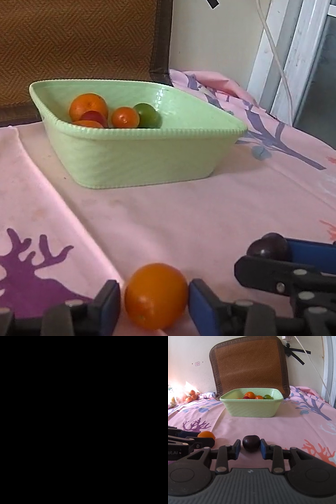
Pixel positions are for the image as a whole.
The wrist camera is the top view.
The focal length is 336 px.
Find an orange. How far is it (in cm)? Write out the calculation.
Position in the image: (156, 296)
Endpoints: (156, 262), (156, 330)
Size in pixels = 330 - 262 = 68 px
Physical size ~ 3.1 cm
Distance from the camera = focal length * physical size / size in pixels = 336 * 3.1 / 68 = 15.3 cm
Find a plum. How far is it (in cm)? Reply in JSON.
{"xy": [268, 245], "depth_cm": 19.7}
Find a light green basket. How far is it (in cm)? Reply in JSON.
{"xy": [132, 162], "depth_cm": 24.4}
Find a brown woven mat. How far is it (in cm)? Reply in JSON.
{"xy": [38, 9], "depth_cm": 36.0}
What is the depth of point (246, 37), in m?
0.608
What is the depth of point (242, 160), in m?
0.359
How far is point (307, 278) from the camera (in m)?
0.148
